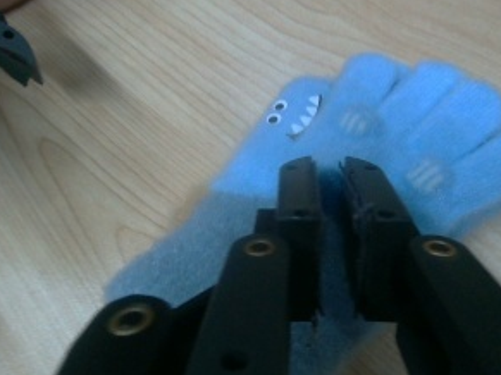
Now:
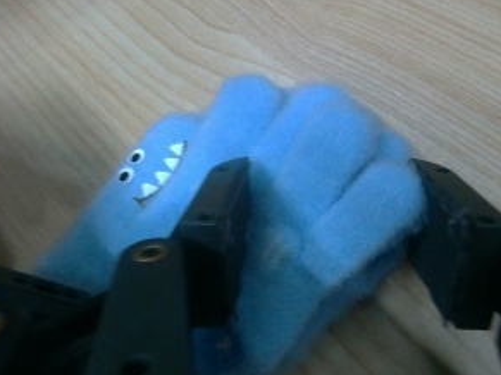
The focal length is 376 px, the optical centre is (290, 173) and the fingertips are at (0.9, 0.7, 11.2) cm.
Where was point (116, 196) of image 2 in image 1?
[270, 134]
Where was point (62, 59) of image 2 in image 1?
[170, 34]
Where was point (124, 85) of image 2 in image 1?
[236, 57]
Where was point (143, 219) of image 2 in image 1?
[297, 149]
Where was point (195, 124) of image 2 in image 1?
[327, 85]
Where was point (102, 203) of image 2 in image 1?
[259, 139]
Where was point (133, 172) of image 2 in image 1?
[280, 116]
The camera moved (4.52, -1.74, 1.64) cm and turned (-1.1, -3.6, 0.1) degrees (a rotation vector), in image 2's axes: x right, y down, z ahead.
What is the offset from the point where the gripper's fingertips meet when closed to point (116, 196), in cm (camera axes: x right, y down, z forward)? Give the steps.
Match in image 1: (270, 134)
Lens distortion: small
Without the rotation = (270, 134) rotated by (1.1, 3.6, -0.1) degrees = (294, 127)
Disparity in x = 294 - 116 = 178 px
Pixels from centre = 294 - 290 = 4 px
Depth = (focal length × move right - pixels from centre × move ahead) / disparity = (376 × 4.52 - 4 × 1.64) / 178 = (1699.52 - 6.56) / 178 = 1692.96 / 178 = 9.5 cm
Right of the camera = (x - centre x) × depth / focal length = (116 - 290) × 9.5 / 376 = -4.4 cm
Down from the camera = (y - centre y) × depth / focal length = (196 - 173) × 9.5 / 376 = 0.6 cm
Offset = (right, down, depth) - fingertips = (-4.4, 0.6, 9.5) - (0.9, 0.7, 11.2) = (-5.3, -0.1, -1.7) cm
Is that point where the fingertips would close? no
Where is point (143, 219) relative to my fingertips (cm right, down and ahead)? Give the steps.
Match in image 1: (297, 149)
Lens distortion: small
Without the rotation = (297, 149) rotated by (1.1, 3.6, -0.1) degrees = (321, 142)
Disparity in x = 321 - 143 = 178 px
Pixels from centre = 321 - 290 = 31 px
Depth = (focal length × move right - pixels from centre × move ahead) / disparity = (376 × 4.52 - 31 × 1.64) / 178 = (1699.52 - 50.84) / 178 = 1648.68 / 178 = 9.3 cm
Right of the camera = (x - centre x) × depth / focal length = (143 - 290) × 9.3 / 376 = -3.6 cm
Down from the camera = (y - centre y) × depth / focal length = (219 - 173) × 9.3 / 376 = 1.1 cm
Offset = (right, down, depth) - fingertips = (-3.6, 1.1, 9.3) - (0.9, 0.7, 11.2) = (-4.5, 0.4, -1.9) cm
Is that point where the fingertips would close? maybe
